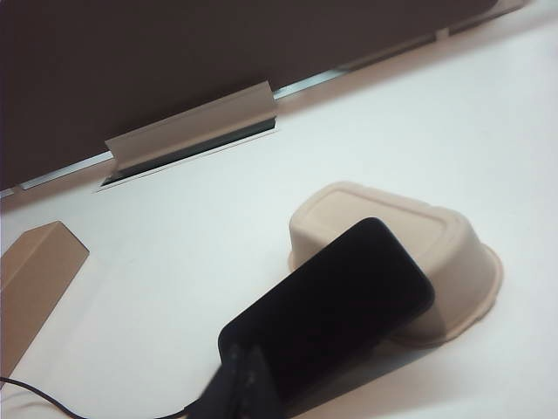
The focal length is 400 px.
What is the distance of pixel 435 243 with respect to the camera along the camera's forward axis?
0.942 ft

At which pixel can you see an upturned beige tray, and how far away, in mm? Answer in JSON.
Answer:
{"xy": [435, 253], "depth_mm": 280}

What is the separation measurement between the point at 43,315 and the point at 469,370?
1.568ft

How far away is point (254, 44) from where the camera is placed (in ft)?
2.385

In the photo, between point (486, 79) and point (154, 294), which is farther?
point (486, 79)

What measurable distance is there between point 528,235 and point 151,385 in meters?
0.342

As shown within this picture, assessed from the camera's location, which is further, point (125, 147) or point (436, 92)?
point (125, 147)

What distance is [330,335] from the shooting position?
0.882 ft

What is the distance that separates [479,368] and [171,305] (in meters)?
0.297

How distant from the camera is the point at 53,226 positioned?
544mm

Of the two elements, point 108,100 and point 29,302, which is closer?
point 29,302

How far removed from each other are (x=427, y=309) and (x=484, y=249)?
91 mm

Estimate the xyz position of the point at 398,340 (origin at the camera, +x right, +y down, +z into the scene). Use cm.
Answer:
(8.4, 9.8, 29.3)

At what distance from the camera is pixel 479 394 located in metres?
0.244

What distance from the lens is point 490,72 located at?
0.574m

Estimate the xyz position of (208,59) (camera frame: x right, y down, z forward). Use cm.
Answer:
(-14.0, -27.7, 74.3)

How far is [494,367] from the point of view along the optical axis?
253mm

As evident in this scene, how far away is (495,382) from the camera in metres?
0.245
